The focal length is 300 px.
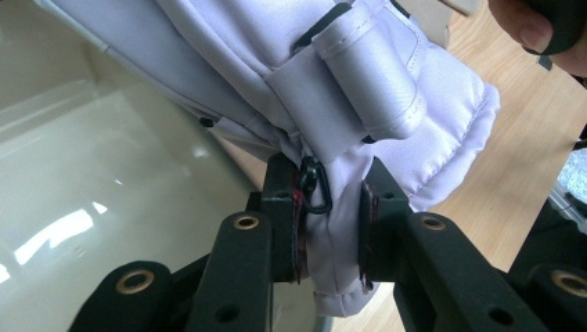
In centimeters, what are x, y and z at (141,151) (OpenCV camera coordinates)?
(-12.1, -1.2, 23.8)

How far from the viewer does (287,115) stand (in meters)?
0.08

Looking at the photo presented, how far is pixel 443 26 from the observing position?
41.1 cm

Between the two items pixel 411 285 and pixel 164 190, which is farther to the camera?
pixel 164 190

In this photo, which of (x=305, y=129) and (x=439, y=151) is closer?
(x=305, y=129)

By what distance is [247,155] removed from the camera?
261 mm

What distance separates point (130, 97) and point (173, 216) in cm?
11.0

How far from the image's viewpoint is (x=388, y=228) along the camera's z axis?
0.257ft

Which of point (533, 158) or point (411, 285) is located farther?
point (533, 158)

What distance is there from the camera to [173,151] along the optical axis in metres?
0.25

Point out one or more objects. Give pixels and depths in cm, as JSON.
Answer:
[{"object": "small black clip", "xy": [314, 187], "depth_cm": 8.6}]

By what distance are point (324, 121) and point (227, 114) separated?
0.105 feet

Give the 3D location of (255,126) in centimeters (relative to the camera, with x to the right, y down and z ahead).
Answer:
(-1.2, -1.2, 9.4)

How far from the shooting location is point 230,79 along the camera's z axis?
8.5 cm

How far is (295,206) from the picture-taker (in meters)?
0.08

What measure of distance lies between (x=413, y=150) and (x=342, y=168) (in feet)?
0.11

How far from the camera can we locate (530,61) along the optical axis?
43.5 centimetres

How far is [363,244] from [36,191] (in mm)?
235
